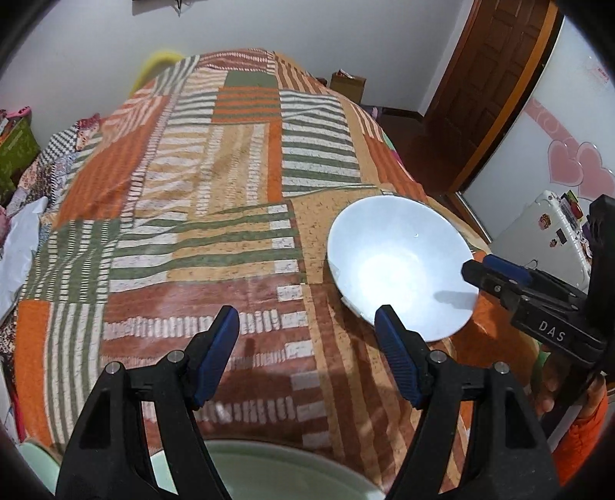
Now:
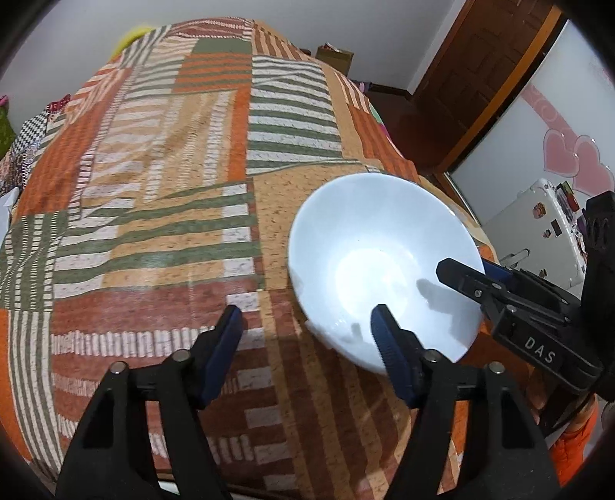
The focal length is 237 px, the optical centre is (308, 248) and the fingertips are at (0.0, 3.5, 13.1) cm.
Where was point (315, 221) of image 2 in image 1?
[344, 232]
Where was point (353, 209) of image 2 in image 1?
[374, 224]
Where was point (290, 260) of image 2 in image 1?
[329, 257]
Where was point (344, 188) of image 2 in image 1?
[365, 208]
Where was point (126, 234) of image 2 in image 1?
[186, 240]
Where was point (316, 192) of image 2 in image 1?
[343, 211]
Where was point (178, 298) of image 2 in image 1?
[236, 290]
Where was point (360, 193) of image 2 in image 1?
[378, 212]
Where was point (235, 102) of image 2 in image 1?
[270, 135]
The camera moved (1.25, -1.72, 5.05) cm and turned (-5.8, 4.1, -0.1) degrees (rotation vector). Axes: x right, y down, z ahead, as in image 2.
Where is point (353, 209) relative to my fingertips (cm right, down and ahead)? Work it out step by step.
Match in image 1: (374, 224)
Lens distortion: small
Corrected for the turn = (374, 224) rotated by (5.8, -4.1, 0.1) degrees = (357, 200)
Disparity in y = 200 - 209 = -9 px, too small to triangulate
Estimated depth ≈ 17.0 cm
Right of the camera = (x - centre x) × depth / focal length = (353 - 308) × 17.0 / 237 = 3.2 cm
Down from the camera = (y - centre y) × depth / focal length = (209 - 248) × 17.0 / 237 = -2.8 cm
Offset = (right, down, depth) - fingertips = (3.2, -2.8, 17.0) - (0.0, 3.5, 13.1) = (3.2, -6.3, 3.9) cm
Is that point where the fingertips would close? no
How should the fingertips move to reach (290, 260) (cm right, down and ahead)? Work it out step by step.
Match in image 1: (329, 257)
Lens distortion: small
Corrected for the turn = (329, 257) rotated by (5.8, -4.1, 0.1) degrees = (312, 233)
Disparity in y = 233 - 260 = -27 px
Pixels from centre = 233 - 248 = -15 px
Depth = (focal length × move down - pixels from centre × move ahead) / disparity = (237 × (-1.72) - (-15) × 5.05) / (-27) = (-407.64 - (-75.75)) / (-27) = -331.89 / (-27) = 12.3 cm
Right of the camera = (x - centre x) × depth / focal length = (290 - 308) × 12.3 / 237 = -0.9 cm
Down from the camera = (y - centre y) × depth / focal length = (260 - 248) × 12.3 / 237 = 0.6 cm
Offset = (right, down, depth) - fingertips = (-0.9, 0.6, 12.3) - (0.0, 3.5, 13.1) = (-0.9, -2.9, -0.8) cm
Is that point where the fingertips would close? no
